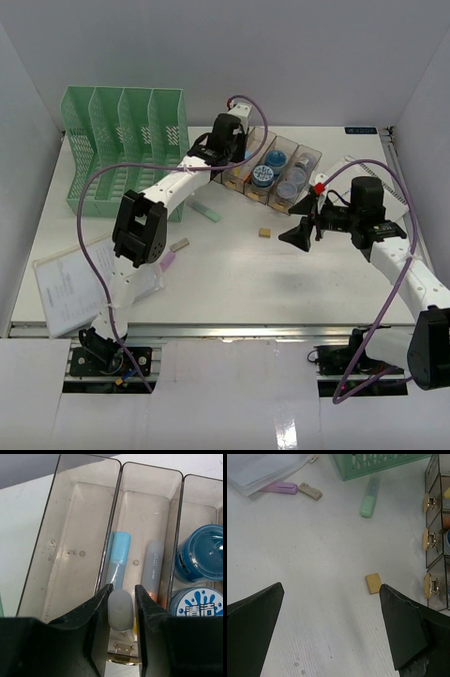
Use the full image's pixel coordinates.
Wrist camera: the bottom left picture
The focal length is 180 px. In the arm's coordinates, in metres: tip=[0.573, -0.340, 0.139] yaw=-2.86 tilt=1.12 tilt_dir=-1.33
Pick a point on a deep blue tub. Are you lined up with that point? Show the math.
Deep blue tub: at (209, 553)
Spot straight below the gripper: (121, 598)
Error right in the image ≈ 0.095 m
Error up in the image ≈ 0.043 m
Image right, in the arm's axes = (cos(yaw), sin(yaw)) = (cos(-2.86), sin(-2.86)) = (-0.961, -0.278)
Image up, in the arm's axes = (-sin(yaw), cos(yaw)) = (0.278, -0.961)
Move = error right · image right + error up · image up = 0.095 · (-0.961, -0.278) + 0.043 · (0.278, -0.961) = (-0.079, -0.068) m
Target = tip + move = (0.573, -0.340) + (-0.079, -0.068) = (0.494, -0.408) m
Distance to move = √((-0.079)² + (-0.068)²) = 0.104 m
Lined up (within 0.02 m)? 0.104 ≥ 0.02, so no
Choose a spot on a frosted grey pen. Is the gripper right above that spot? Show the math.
Frosted grey pen: at (152, 563)
Spot straight below the gripper: (121, 598)
Error right in the image ≈ 0.043 m
Error up in the image ≈ 0.046 m
Image right, in the arm's axes = (cos(yaw), sin(yaw)) = (cos(-2.86), sin(-2.86)) = (-0.961, -0.278)
Image up, in the arm's axes = (-sin(yaw), cos(yaw)) = (0.278, -0.961)
Move = error right · image right + error up · image up = 0.043 · (-0.961, -0.278) + 0.046 · (0.278, -0.961) = (-0.029, -0.056) m
Target = tip + move = (0.573, -0.340) + (-0.029, -0.056) = (0.544, -0.396) m
Distance to move = √((-0.029)² + (-0.056)²) = 0.063 m
Lined up (within 0.02 m)? 0.063 ≥ 0.02, so no
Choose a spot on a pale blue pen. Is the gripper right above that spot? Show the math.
Pale blue pen: at (120, 554)
Spot straight below the gripper: (121, 598)
Error right in the image ≈ -0.003 m
Error up in the image ≈ 0.056 m
Image right, in the arm's axes = (cos(yaw), sin(yaw)) = (cos(-2.86), sin(-2.86)) = (-0.961, -0.278)
Image up, in the arm's axes = (-sin(yaw), cos(yaw)) = (0.278, -0.961)
Move = error right · image right + error up · image up = -0.003 · (-0.961, -0.278) + 0.056 · (0.278, -0.961) = (0.018, -0.053) m
Target = tip + move = (0.573, -0.340) + (0.018, -0.053) = (0.591, -0.393) m
Distance to move = √(0.018² + (-0.053)²) = 0.056 m
Lined up (within 0.02 m)? 0.056 ≥ 0.02, so no
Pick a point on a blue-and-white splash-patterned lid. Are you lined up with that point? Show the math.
Blue-and-white splash-patterned lid: at (201, 604)
Spot straight below the gripper: (121, 598)
Error right in the image ≈ 0.083 m
Error up in the image ≈ -0.012 m
Image right, in the arm's axes = (cos(yaw), sin(yaw)) = (cos(-2.86), sin(-2.86)) = (-0.961, -0.278)
Image up, in the arm's axes = (-sin(yaw), cos(yaw)) = (0.278, -0.961)
Move = error right · image right + error up · image up = 0.083 · (-0.961, -0.278) + (-0.012) · (0.278, -0.961) = (-0.083, -0.012) m
Target = tip + move = (0.573, -0.340) + (-0.083, -0.012) = (0.490, -0.352) m
Distance to move = √((-0.083)² + (-0.012)²) = 0.084 m
Lined up (within 0.02 m)? 0.084 ≥ 0.02, so no
